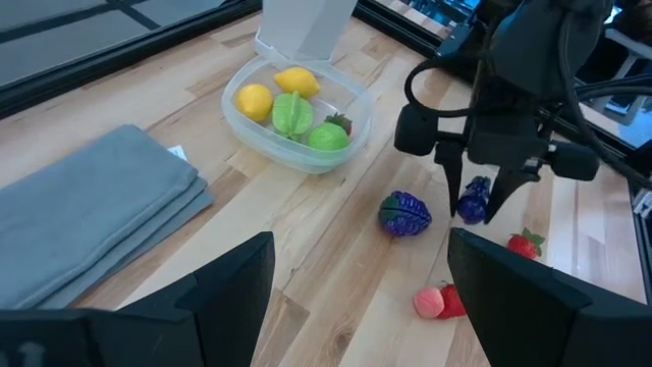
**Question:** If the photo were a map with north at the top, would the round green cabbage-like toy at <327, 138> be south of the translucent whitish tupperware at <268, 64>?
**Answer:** yes

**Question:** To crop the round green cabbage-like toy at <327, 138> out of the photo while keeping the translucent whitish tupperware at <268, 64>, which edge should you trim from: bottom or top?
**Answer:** bottom

